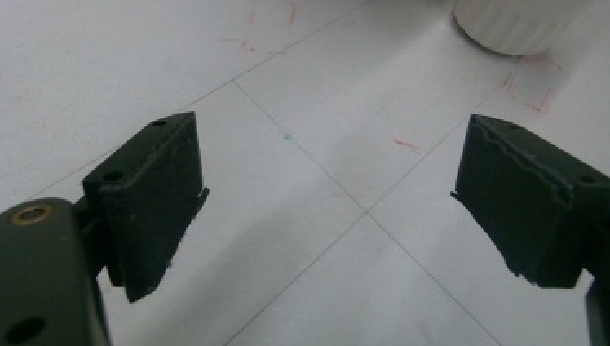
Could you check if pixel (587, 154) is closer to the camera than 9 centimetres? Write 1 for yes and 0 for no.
0
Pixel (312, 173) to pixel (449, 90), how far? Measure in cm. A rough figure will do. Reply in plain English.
They're about 9 centimetres apart.
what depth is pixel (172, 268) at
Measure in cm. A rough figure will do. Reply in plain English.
That's 13 centimetres.
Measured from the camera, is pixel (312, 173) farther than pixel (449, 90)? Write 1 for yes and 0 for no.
0
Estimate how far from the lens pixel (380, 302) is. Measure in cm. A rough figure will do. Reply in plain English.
Roughly 13 centimetres from the viewpoint.
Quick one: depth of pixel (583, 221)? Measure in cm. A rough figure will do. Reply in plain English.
It's roughly 6 centimetres from the lens.
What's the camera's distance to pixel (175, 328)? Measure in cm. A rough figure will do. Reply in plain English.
It's roughly 12 centimetres from the lens.
